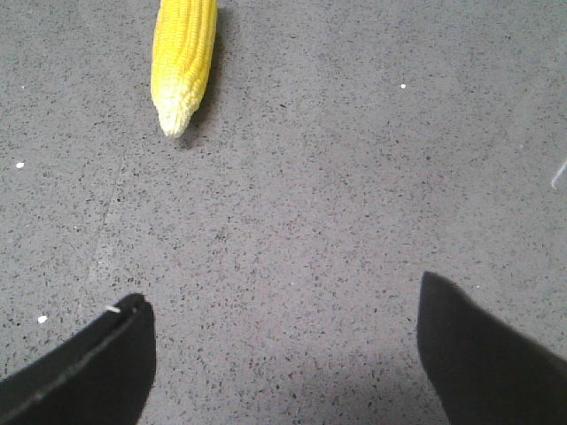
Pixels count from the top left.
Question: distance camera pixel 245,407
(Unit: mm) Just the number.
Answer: 243

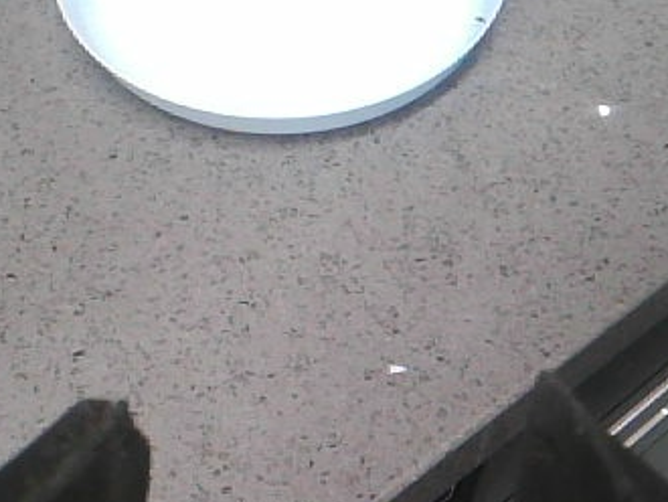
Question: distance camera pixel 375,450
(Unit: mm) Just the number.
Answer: 301

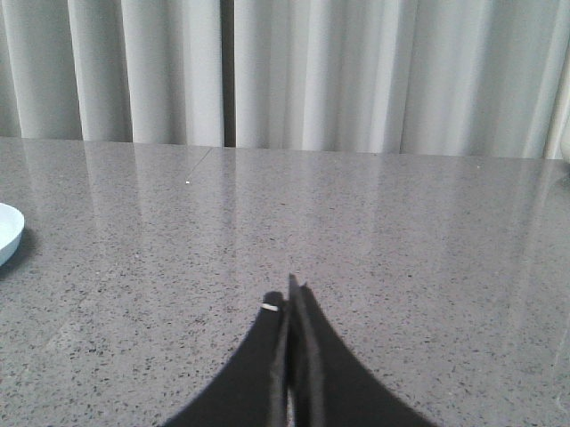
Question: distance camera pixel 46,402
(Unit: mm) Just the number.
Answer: 220

